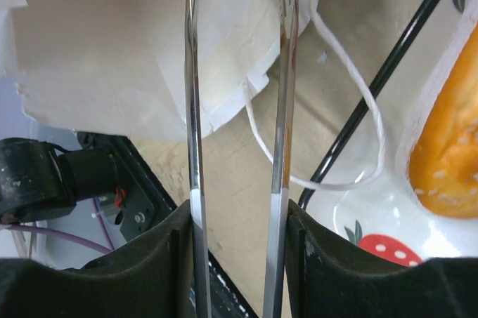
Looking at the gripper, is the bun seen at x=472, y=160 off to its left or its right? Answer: right
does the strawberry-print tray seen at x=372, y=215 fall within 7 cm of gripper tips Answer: no
